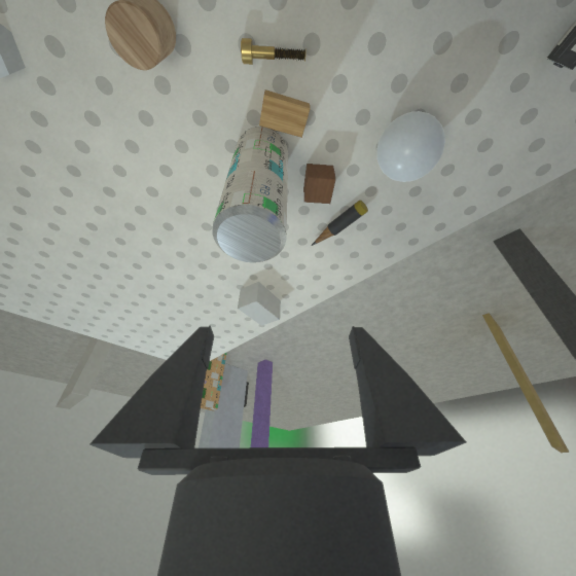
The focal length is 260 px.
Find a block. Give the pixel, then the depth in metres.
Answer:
[284, 113], 0.230 metres

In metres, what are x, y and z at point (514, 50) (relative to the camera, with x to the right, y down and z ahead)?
(0.178, -0.186, 0.208)

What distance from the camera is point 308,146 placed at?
26.6 cm

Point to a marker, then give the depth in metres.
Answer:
(343, 221), 0.319 metres

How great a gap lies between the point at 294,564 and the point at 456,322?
257.4cm

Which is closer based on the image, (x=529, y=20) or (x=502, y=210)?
(x=529, y=20)

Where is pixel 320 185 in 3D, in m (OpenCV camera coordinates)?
(0.033, -0.104, 0.268)

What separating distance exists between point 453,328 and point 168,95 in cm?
260.6

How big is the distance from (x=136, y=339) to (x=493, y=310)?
242.0 centimetres

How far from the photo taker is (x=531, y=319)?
2.15 metres

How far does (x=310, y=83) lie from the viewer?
0.23 metres

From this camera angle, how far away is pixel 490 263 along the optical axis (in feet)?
5.42

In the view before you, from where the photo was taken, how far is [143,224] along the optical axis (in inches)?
13.59

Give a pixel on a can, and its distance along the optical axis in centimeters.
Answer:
[254, 199], 17.5 centimeters

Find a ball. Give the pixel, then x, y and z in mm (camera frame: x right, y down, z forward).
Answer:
(410, 146), at (100, -115, 216)

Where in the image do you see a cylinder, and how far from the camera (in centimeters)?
[140, 32], 17.3 centimeters

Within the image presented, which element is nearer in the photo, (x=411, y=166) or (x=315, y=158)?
(x=411, y=166)

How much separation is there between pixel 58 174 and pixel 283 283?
12.16 inches

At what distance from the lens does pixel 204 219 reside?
0.34 metres

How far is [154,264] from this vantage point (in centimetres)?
40.5

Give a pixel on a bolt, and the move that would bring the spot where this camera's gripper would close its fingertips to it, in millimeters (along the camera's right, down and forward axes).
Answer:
(267,52), offset (-13, -199, 81)

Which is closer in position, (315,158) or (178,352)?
(178,352)

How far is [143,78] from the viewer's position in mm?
224
